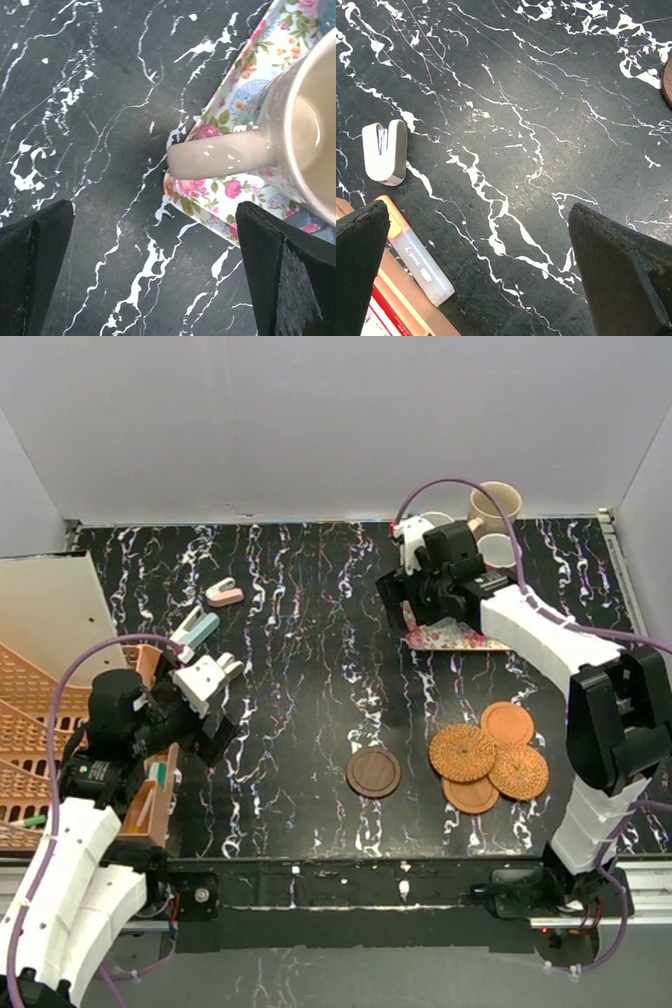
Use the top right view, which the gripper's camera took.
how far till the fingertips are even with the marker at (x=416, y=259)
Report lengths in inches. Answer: about 1.3 in
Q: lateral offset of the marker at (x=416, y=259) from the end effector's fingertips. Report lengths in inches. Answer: left 2.3 in
